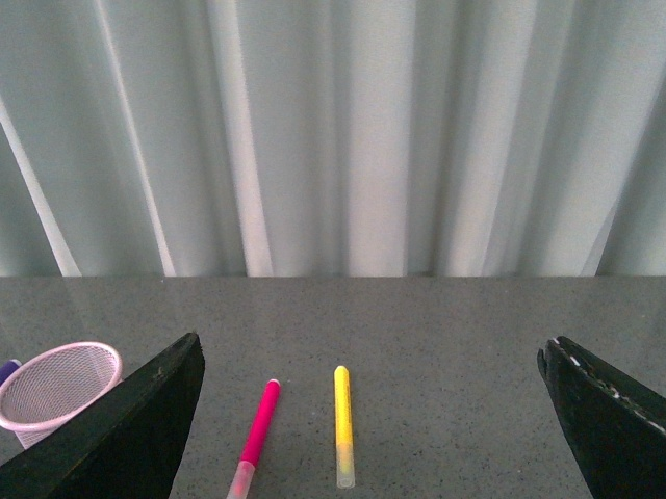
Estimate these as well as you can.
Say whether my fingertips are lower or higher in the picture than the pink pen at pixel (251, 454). In the picture, the fingertips appear higher than the pink pen at pixel (251, 454).
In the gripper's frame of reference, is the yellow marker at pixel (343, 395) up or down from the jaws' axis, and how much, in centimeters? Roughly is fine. Move the gripper 27 centimeters down.
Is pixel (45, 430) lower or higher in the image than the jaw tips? Pixel (45, 430) is lower in the image.
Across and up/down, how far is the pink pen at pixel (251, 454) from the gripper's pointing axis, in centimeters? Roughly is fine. The gripper should go 8 centimeters to the left and 27 centimeters down.
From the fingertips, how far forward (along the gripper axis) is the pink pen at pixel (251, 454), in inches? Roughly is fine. 6 inches along the approach axis.
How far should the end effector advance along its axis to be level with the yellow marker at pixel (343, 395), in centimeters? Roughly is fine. Roughly 22 centimeters ahead of the tips.
